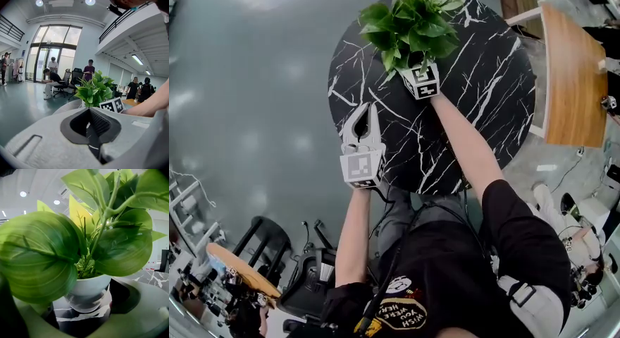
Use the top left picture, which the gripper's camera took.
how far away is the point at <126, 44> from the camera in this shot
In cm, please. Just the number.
130.2
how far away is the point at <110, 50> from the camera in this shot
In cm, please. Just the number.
222.2
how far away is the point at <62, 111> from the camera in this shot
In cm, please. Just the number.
30.4
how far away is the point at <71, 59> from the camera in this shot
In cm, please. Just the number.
291.0
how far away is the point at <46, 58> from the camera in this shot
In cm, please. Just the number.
254.7
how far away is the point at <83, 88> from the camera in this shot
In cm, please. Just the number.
25.8
